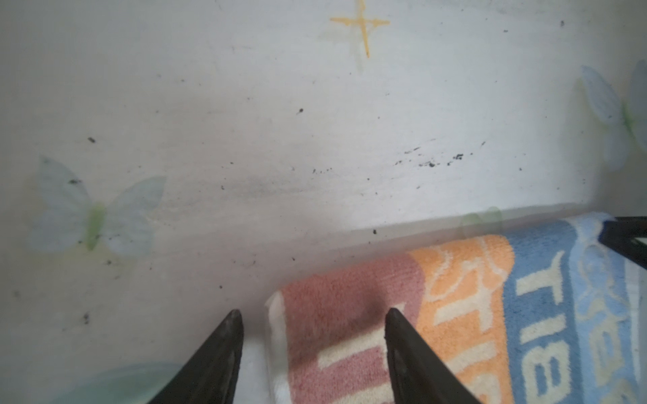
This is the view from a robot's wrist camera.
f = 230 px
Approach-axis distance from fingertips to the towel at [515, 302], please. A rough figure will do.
Roughly 3 centimeters.
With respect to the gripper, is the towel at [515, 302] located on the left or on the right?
Pretty sure it's right.
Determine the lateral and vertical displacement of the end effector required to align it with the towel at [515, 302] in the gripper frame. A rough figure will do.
Move 12 centimeters to the right and 3 centimeters down.
